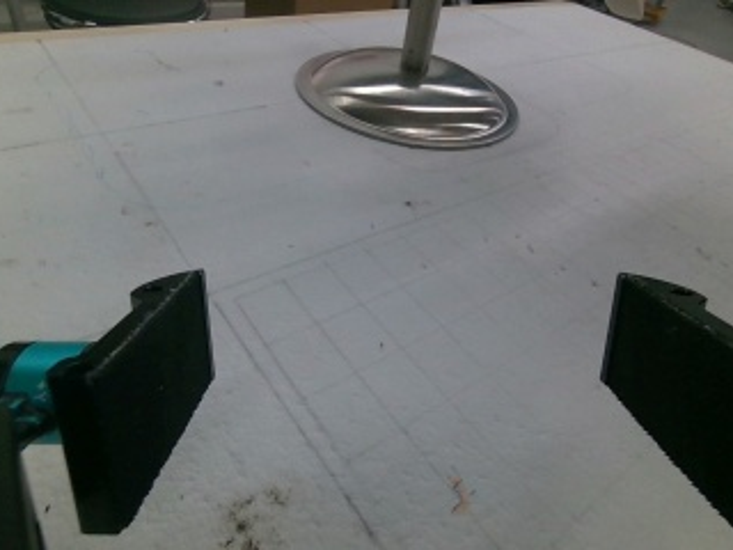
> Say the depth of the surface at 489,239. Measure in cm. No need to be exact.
23 centimetres
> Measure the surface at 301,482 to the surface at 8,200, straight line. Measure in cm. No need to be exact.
17 centimetres
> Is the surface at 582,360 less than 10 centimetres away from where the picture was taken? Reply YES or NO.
NO
